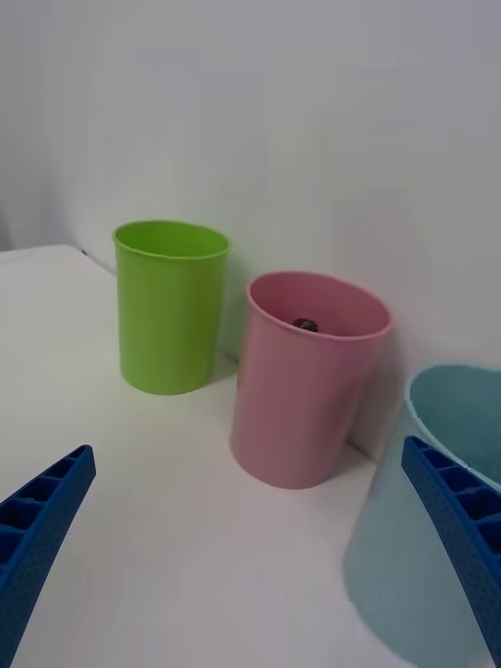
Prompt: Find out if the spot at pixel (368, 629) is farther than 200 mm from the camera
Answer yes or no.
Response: yes

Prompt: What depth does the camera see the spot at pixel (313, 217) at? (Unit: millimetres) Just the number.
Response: 529

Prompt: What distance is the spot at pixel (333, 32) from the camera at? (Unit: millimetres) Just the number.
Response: 443

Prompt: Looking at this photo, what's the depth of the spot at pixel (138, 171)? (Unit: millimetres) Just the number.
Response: 772

